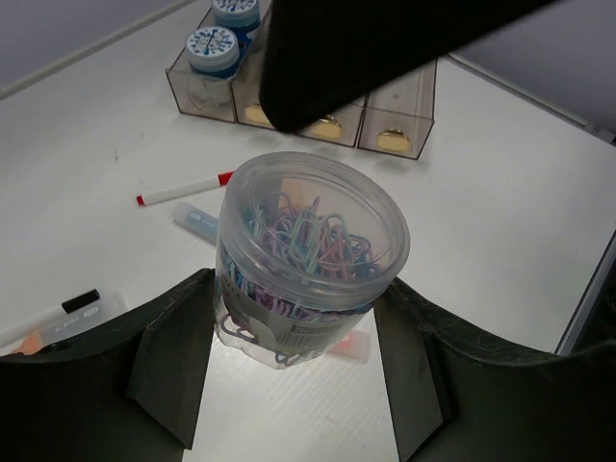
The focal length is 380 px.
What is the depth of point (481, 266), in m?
0.40
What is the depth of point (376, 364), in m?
0.34
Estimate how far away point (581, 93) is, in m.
0.54
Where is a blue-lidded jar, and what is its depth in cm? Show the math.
Position in the image: (213, 47)
Edge pixels: (187, 52), (239, 52)
Apparent size = 239 - 187 = 52 px
True size ≈ 6.1 cm
Depth = focal length · true size / apparent size = 380 · 6.1 / 52 = 44.6 cm
